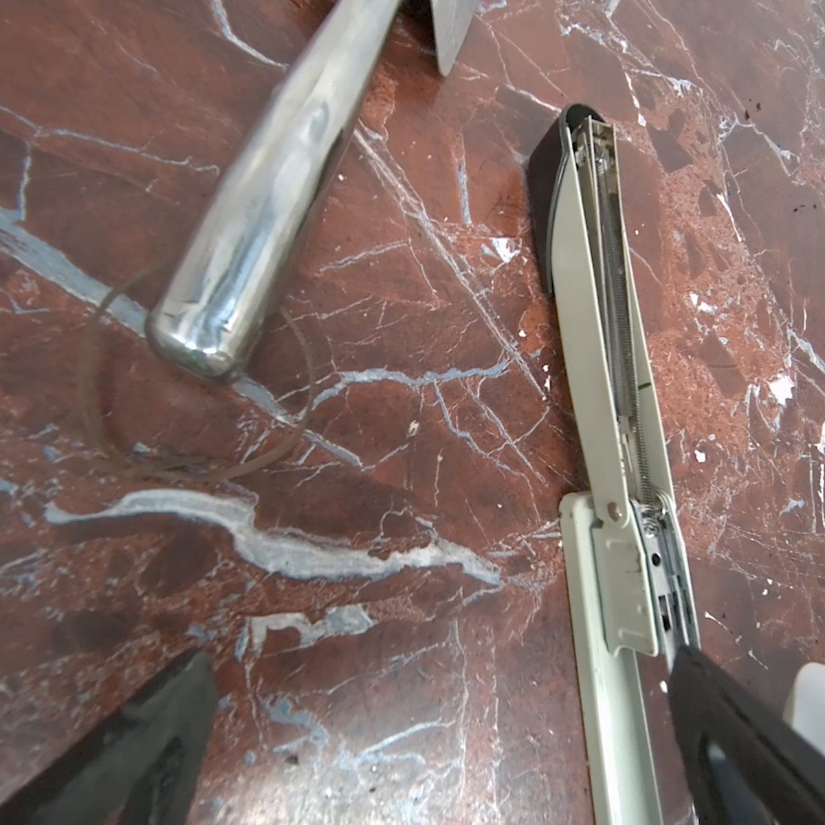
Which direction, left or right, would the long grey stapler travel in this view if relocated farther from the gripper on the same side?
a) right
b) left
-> a
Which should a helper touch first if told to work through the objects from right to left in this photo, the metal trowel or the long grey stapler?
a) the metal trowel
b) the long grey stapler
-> b
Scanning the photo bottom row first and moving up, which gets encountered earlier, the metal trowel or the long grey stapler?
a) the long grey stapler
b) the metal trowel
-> a
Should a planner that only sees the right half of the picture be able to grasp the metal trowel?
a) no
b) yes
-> a
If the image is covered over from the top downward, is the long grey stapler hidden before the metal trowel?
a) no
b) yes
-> a
